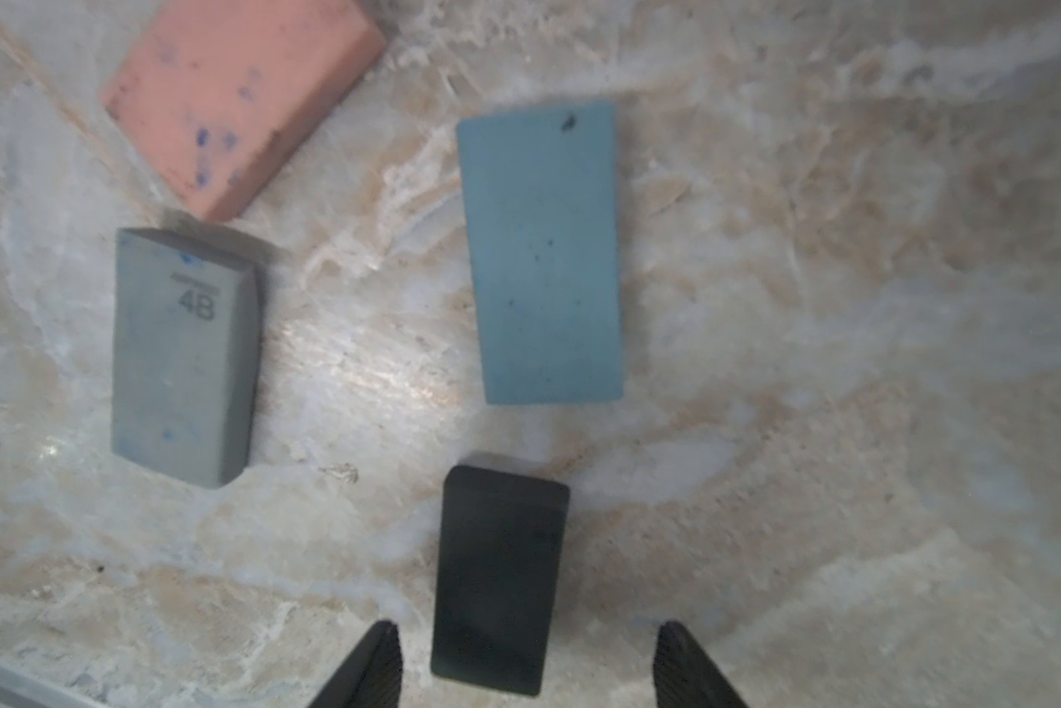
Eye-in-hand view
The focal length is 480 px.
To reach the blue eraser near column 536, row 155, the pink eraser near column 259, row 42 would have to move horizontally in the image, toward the right.
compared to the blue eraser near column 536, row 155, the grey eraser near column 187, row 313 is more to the left in this shot.
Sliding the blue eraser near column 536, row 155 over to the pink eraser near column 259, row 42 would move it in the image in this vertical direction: up.
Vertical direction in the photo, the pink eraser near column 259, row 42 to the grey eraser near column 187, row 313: down.
